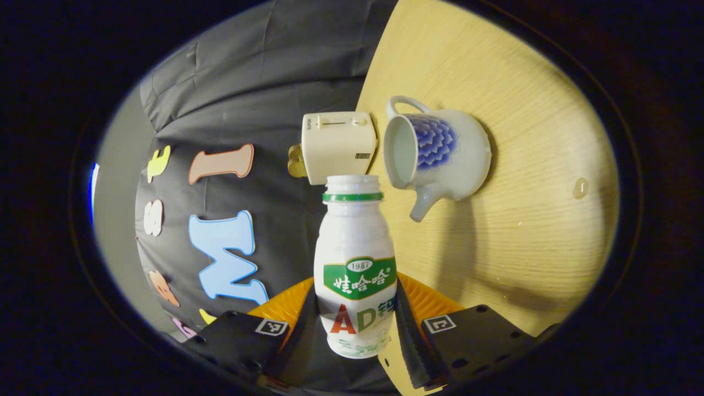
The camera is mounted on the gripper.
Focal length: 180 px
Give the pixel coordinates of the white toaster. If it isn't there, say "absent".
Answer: 337,145
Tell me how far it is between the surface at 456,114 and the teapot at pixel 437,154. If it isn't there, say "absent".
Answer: Close to 4.8cm.
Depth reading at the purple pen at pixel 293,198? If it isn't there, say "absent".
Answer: absent
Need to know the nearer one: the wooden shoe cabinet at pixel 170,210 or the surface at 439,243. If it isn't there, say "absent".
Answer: absent
